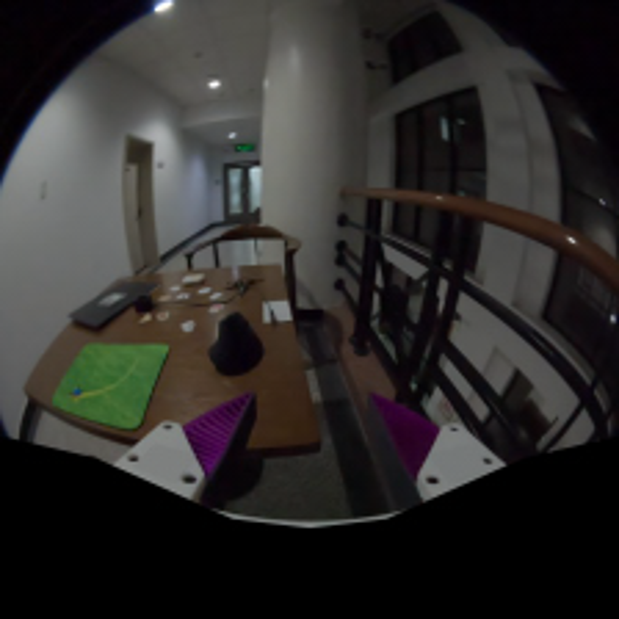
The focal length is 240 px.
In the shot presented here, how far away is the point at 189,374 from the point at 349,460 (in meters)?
0.925

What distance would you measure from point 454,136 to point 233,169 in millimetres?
5645

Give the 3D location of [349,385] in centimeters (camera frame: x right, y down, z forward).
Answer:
(21.2, 41.0, 123.8)

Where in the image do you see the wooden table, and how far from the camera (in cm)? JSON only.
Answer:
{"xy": [186, 371], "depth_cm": 35.2}

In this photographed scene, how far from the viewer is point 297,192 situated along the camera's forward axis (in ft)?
4.896

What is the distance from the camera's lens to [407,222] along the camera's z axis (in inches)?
202.16

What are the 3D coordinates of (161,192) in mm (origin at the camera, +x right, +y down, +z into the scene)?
(-2501, -1966, 3145)

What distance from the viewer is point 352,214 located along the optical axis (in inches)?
63.60

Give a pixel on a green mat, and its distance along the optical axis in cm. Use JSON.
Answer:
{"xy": [117, 382], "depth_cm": 29.6}

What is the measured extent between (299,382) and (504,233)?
135.92 inches

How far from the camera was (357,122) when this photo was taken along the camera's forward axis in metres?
1.320

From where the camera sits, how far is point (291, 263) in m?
1.136

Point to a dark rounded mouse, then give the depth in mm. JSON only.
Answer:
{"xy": [239, 346], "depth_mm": 365}

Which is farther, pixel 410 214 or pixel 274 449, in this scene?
pixel 410 214

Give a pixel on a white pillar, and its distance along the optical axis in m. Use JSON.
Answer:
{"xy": [310, 139], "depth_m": 1.303}

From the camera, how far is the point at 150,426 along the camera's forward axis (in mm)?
243

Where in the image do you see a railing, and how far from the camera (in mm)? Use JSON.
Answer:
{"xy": [476, 297], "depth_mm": 467}

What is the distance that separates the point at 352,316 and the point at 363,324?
0.424m

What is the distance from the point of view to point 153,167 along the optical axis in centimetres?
261.5

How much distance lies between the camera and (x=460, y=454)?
7.2 centimetres

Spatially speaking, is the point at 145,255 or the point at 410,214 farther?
the point at 410,214

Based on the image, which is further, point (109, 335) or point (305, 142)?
point (305, 142)
